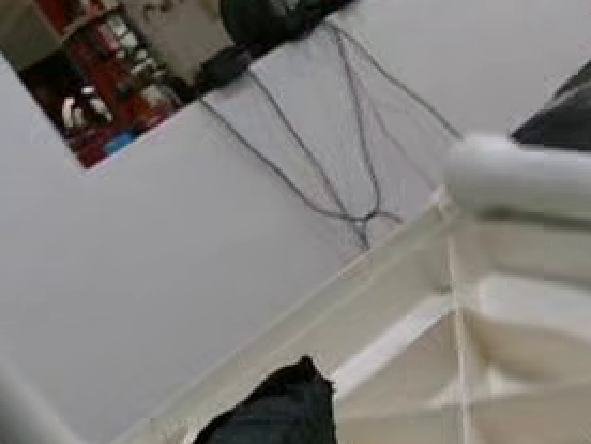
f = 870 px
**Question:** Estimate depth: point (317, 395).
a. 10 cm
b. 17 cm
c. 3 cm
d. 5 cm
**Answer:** a. 10 cm

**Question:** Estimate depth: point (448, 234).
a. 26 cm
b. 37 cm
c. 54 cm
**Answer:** c. 54 cm

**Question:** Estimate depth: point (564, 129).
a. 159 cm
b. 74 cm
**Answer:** b. 74 cm

